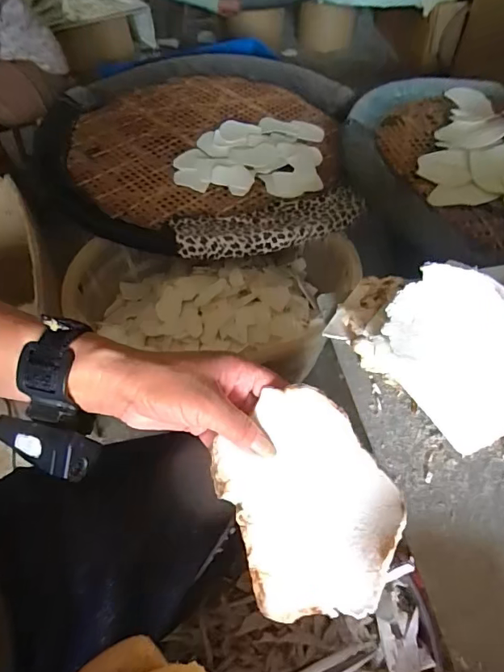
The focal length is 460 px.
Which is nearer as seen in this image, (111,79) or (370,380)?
(370,380)

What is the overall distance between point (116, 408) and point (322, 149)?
107.4 centimetres

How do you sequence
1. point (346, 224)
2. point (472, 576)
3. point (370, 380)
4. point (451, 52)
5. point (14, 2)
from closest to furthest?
point (472, 576)
point (370, 380)
point (346, 224)
point (14, 2)
point (451, 52)

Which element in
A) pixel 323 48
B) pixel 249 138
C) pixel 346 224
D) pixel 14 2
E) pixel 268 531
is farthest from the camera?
pixel 323 48

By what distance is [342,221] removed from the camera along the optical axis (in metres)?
0.994

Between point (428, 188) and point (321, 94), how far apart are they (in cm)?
53.9

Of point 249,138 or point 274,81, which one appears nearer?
point 249,138

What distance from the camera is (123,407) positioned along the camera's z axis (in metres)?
0.304

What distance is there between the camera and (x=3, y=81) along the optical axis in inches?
50.65

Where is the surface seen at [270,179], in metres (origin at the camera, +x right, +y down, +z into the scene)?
(0.046, -0.382, 1.128)

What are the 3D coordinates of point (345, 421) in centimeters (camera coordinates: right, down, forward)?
(6.4, 5.8, 31.5)

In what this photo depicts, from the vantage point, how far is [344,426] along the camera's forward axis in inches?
12.38

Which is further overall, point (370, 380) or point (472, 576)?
point (370, 380)

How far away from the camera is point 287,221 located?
3.207ft

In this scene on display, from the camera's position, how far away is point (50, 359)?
29.5 centimetres

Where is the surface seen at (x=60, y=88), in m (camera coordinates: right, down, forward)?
(-0.584, -0.757, 1.412)

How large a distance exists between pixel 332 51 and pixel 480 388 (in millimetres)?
2526

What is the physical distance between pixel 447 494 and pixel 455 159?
0.920 meters

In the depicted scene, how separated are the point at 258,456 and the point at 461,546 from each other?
0.187 metres

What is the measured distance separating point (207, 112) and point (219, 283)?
69.4 cm

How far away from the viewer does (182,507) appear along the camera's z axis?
44.1cm

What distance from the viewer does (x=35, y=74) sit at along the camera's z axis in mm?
1389

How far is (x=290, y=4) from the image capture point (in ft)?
6.878
